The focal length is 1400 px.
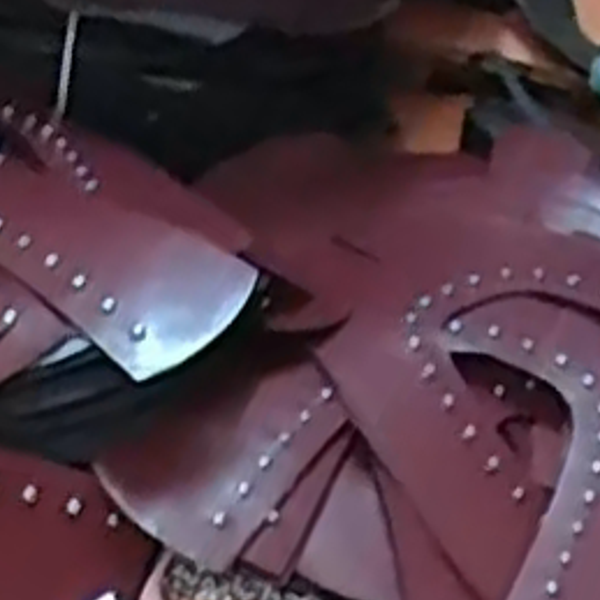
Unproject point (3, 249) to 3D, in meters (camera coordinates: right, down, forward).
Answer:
(-0.113, -0.019, 0.551)

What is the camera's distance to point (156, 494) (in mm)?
527

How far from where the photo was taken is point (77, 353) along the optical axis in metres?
0.518

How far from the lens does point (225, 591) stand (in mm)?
544

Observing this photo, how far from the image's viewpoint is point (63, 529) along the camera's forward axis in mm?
518

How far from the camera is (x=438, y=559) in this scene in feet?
1.785

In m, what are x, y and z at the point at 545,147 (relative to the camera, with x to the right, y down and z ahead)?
(0.138, -0.086, 0.782)

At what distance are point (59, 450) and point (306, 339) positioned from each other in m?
0.129

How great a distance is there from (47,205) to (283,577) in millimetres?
181

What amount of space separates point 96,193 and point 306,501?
161mm

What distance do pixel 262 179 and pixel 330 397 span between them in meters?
0.131

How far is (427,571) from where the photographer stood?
539 mm

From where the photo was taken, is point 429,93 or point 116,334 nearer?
point 116,334

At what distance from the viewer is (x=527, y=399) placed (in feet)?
2.026

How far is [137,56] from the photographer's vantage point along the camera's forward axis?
0.734 m

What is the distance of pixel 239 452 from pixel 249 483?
1.9cm

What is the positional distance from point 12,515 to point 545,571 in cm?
19.9

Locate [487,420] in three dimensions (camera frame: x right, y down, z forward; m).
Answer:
(0.081, 0.052, 0.603)

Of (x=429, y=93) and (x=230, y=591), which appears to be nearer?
(x=230, y=591)

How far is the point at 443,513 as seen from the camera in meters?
0.560
